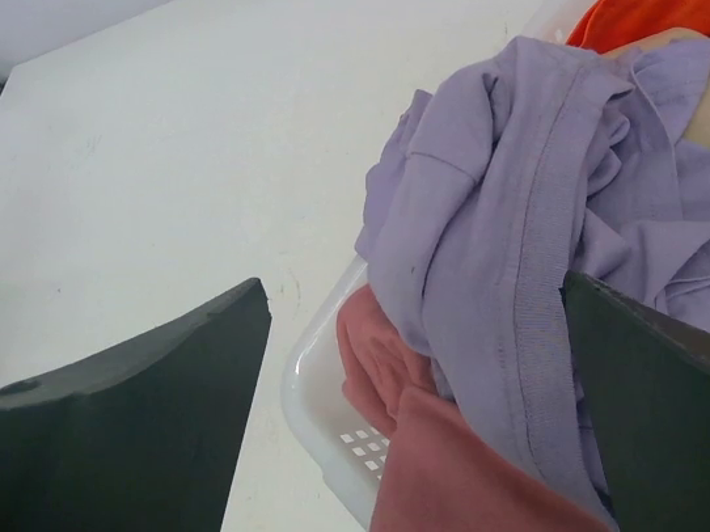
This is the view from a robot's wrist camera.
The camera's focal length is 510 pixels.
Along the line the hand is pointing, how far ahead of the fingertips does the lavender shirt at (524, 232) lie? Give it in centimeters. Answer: 3.6 cm.
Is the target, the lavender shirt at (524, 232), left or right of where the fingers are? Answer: Right.
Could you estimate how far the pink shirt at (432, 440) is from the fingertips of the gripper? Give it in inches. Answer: 4.4 in.
